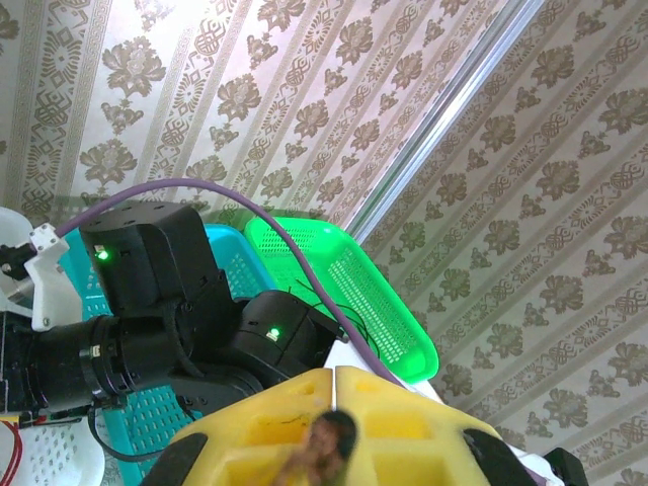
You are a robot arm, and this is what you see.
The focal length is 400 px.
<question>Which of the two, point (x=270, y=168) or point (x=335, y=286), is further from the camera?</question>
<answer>point (x=335, y=286)</answer>
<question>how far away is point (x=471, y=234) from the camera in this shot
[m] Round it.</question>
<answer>0.78m</answer>
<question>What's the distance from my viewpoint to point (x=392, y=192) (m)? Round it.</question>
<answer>0.89m</answer>
